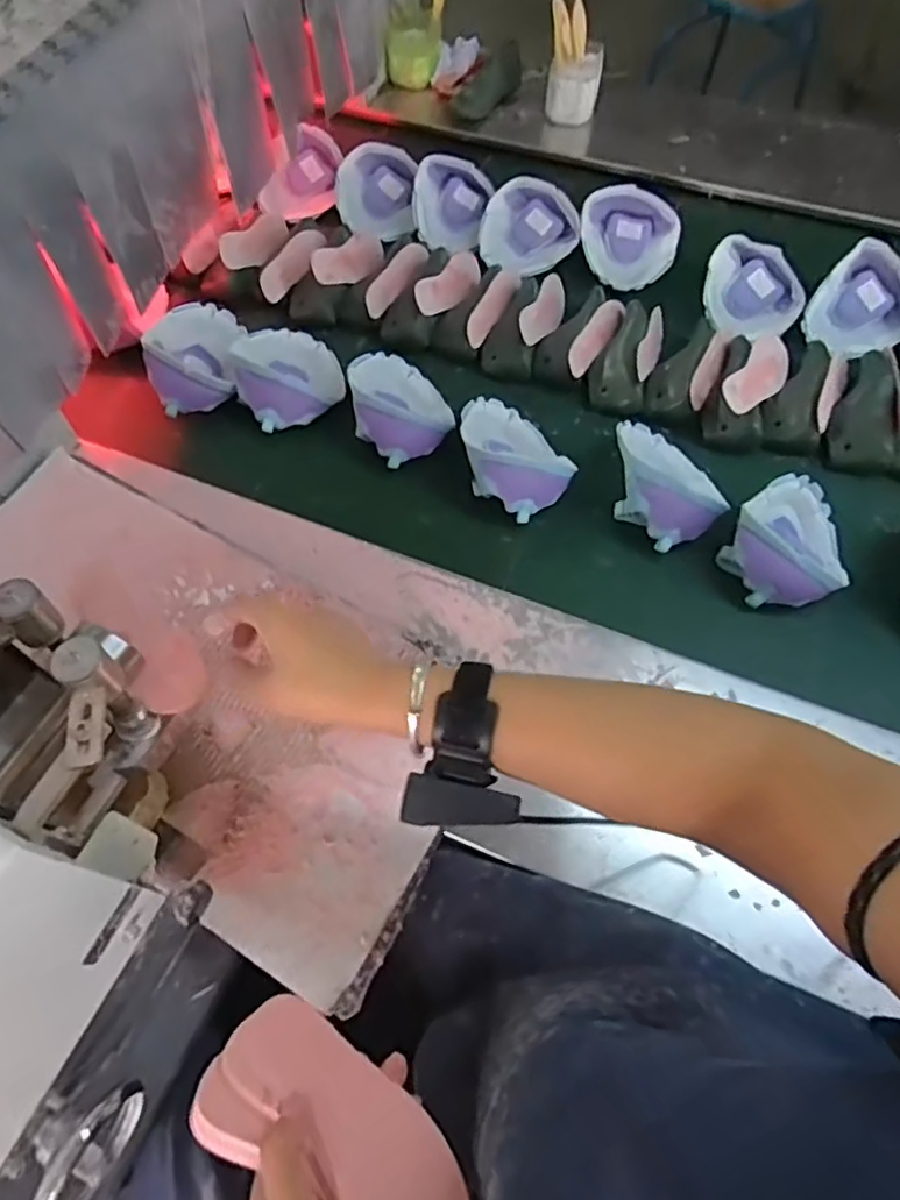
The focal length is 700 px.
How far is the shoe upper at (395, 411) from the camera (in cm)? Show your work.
Edges: (350, 363), (436, 449)
Real size ≈ 14.6 cm
Size in the image = √((436 - 350)² + (449 - 363)²) = 122 px
Distance from the camera = focal length × real size / size in the image = 700 × 14.6 / 122 = 83.8 cm
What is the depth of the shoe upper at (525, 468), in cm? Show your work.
Edges: (461, 411), (558, 501)
Real size ≈ 15.0 cm
Size in the image = √((558 - 461)² + (501 - 411)²) = 132 px
Distance from the camera = focal length × real size / size in the image = 700 × 15.0 / 132 = 79.5 cm
